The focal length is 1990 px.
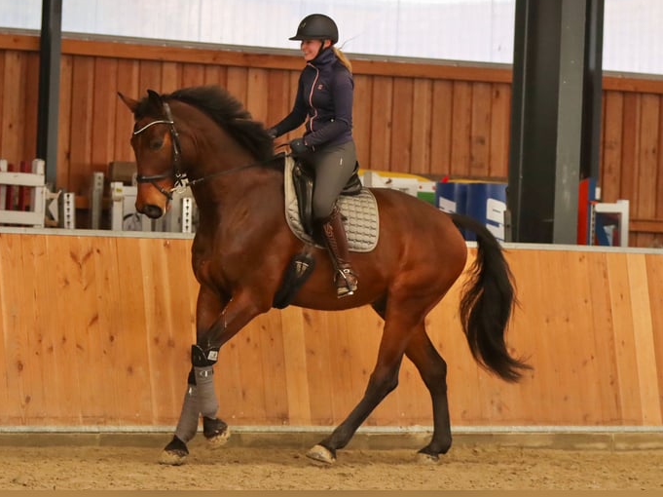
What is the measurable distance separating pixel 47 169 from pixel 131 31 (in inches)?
127

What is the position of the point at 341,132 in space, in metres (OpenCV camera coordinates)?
(0.06, -0.66, 11.24)

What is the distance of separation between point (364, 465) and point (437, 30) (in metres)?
21.0

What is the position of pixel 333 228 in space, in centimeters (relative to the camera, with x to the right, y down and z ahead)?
(1, -11, 1118)

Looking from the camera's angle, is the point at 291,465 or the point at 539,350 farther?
the point at 539,350

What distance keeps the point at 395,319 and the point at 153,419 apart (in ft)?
5.45

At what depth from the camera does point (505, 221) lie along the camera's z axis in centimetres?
1730

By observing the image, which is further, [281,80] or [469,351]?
[281,80]

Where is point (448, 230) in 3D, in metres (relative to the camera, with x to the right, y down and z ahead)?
(0.73, -0.11, 12.36)

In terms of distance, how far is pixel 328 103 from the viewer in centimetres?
1130

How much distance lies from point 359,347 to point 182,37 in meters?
17.6

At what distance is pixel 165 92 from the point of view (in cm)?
3005

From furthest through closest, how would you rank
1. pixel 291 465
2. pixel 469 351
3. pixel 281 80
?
pixel 281 80 > pixel 469 351 > pixel 291 465

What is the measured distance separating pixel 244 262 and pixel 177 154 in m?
0.70

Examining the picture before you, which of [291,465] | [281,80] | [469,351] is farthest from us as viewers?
[281,80]

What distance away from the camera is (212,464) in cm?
1117

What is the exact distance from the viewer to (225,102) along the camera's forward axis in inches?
445

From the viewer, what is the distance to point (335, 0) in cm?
3151

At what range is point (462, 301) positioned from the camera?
1259 cm

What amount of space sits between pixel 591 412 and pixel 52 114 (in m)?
15.2

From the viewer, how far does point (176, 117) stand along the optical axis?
1088cm

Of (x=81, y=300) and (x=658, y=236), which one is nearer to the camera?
(x=81, y=300)

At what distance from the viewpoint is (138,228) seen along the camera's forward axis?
26.1 m
